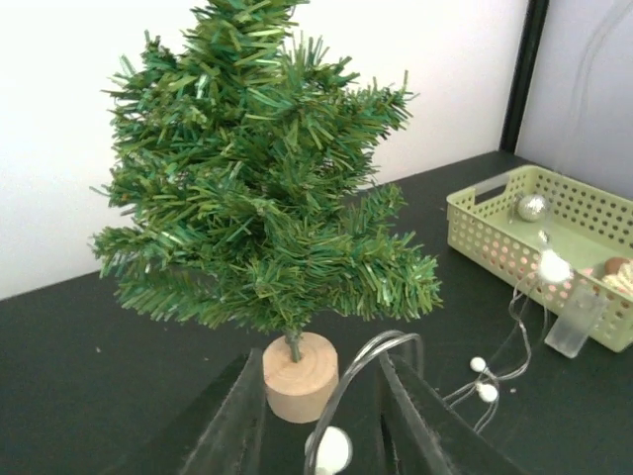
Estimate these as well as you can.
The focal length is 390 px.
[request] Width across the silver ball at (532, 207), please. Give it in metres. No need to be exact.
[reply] About 0.05 m.
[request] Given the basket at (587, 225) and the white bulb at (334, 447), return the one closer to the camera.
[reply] The white bulb.
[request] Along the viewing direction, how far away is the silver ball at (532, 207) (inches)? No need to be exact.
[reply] About 25 in.
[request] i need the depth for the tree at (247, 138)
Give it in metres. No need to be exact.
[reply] About 0.25 m.
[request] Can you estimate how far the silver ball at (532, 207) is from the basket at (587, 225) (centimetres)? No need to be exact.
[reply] About 8 cm.
